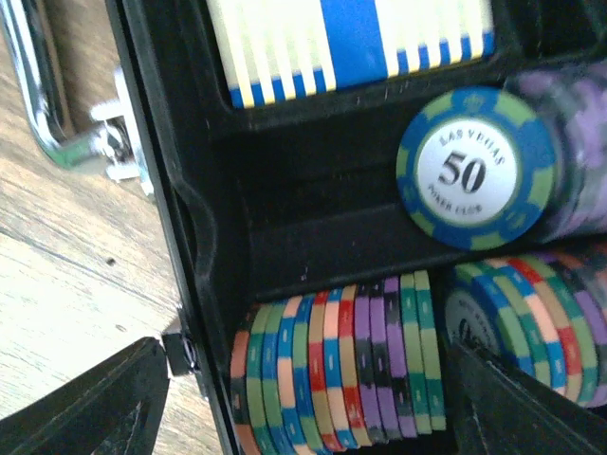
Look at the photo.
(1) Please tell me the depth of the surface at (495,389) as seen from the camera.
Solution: The surface at (495,389) sits about 7.1 centimetres away.
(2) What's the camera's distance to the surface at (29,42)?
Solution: Maybe 10.2 centimetres.
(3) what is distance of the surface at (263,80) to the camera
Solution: Approximately 8.8 centimetres.
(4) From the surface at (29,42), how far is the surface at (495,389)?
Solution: Somewhere around 14.4 centimetres.
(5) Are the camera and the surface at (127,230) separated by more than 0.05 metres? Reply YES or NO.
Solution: YES
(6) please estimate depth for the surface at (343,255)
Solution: 10.3 centimetres or so.
